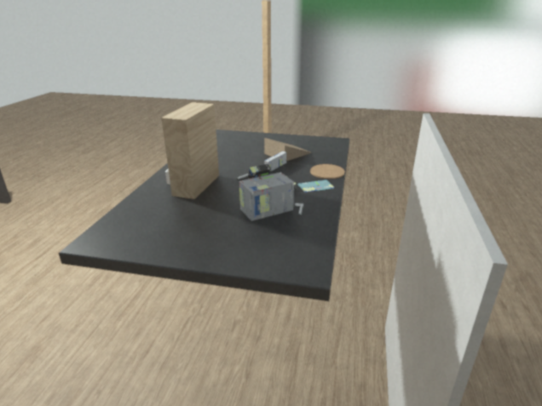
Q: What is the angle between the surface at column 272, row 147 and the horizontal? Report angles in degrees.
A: 90 deg
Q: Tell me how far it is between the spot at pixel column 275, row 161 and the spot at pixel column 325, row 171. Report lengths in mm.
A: 148 mm
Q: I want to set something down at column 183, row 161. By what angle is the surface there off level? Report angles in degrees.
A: 90 deg
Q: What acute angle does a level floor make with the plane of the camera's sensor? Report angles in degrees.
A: 62 deg
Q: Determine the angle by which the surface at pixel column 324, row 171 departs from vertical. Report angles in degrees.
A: 90 deg
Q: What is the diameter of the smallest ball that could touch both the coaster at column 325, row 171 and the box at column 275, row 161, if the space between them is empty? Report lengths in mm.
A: 89 mm
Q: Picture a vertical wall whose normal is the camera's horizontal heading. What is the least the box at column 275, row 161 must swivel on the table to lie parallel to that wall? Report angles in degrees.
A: 54 deg
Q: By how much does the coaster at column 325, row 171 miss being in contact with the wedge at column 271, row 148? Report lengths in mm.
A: 93 mm
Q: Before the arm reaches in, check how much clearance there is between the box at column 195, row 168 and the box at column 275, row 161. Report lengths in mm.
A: 132 mm
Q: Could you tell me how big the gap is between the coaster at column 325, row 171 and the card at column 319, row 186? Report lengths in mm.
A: 11 mm
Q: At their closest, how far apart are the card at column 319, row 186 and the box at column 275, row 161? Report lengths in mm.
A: 113 mm
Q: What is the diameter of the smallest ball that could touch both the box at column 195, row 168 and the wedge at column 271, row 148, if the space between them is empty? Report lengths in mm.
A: 212 mm
